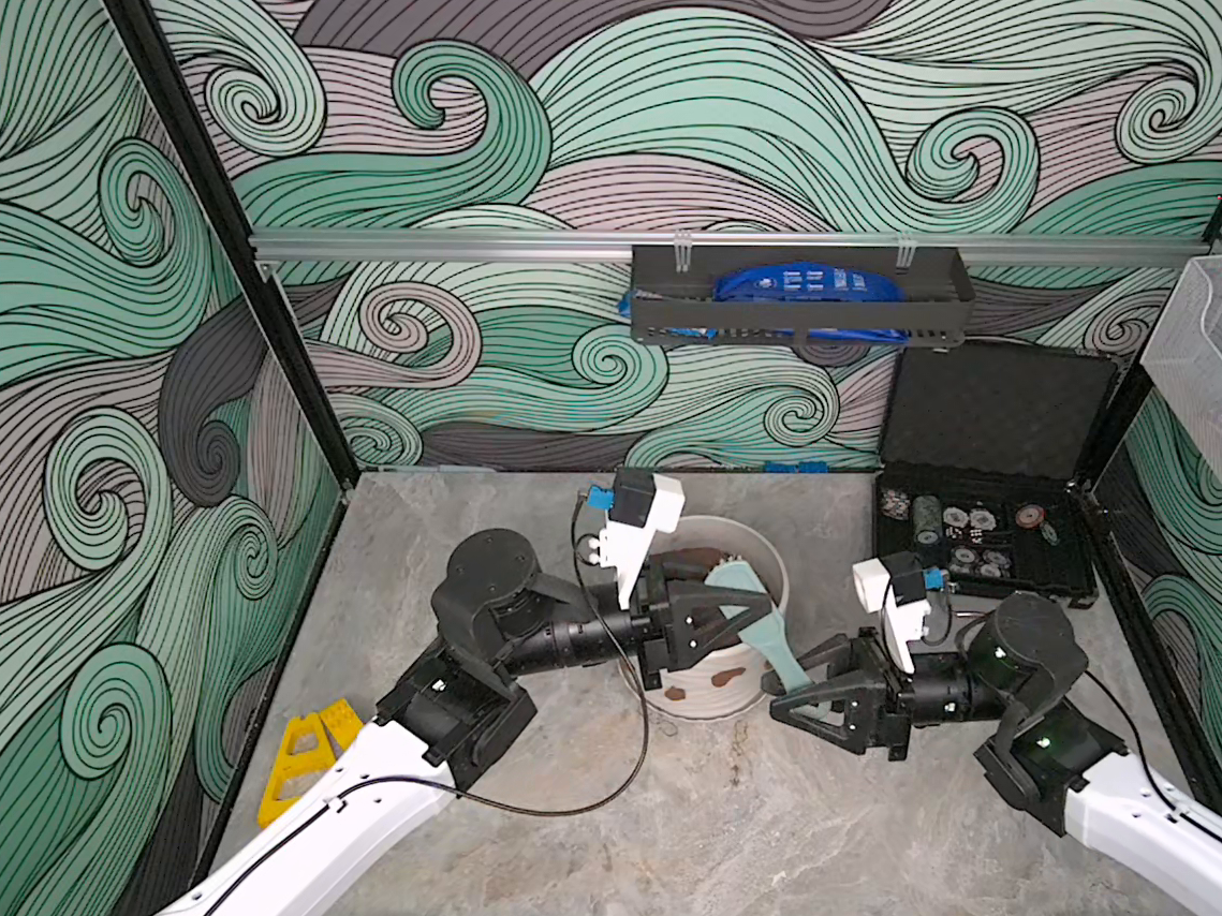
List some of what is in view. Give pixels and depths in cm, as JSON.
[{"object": "blue cable coil", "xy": [781, 281], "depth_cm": 94.3}]
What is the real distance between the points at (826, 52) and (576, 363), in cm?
51.2
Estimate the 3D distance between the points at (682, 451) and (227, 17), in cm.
75.6
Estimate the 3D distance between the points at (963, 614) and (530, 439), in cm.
69.2
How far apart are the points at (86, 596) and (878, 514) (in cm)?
94.3
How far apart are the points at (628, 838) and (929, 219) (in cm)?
81.7
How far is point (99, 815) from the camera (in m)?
0.75
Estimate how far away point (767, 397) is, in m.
1.19
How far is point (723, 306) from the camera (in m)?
0.92
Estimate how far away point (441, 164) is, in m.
0.92
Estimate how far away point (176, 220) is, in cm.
86.6
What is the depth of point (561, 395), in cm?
117.3
